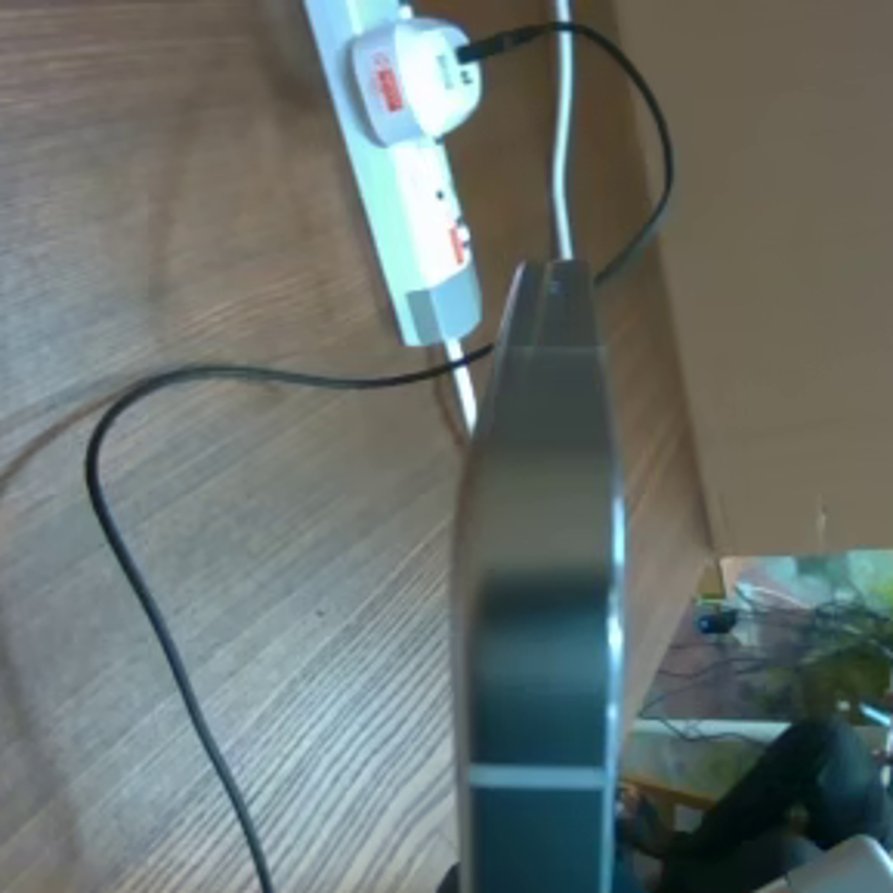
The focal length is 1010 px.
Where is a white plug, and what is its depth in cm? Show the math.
Pixel: (415, 81)
Edges: (364, 96), (466, 62)
Apparent span = √((466 - 364)² + (96 - 62)²) = 108 px
True span ≈ 5.1 cm
Depth = focal length · true span / apparent span = 1010 · 5.1 / 108 = 47.7 cm
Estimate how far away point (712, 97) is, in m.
0.806
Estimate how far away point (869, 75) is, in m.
0.752
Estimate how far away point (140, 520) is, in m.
0.371
